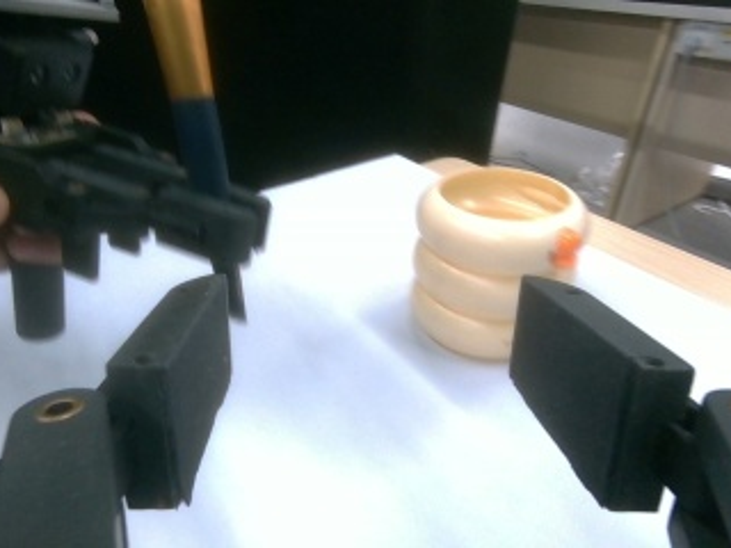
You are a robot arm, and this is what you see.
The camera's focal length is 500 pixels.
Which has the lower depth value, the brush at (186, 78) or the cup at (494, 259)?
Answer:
brush
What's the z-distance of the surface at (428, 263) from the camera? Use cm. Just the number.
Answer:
32.1
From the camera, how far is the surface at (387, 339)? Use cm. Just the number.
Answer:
34.8
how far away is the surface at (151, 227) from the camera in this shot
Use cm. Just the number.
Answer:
19.2
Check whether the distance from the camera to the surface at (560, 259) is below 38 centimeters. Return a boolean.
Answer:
True
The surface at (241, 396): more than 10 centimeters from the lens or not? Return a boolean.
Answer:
True
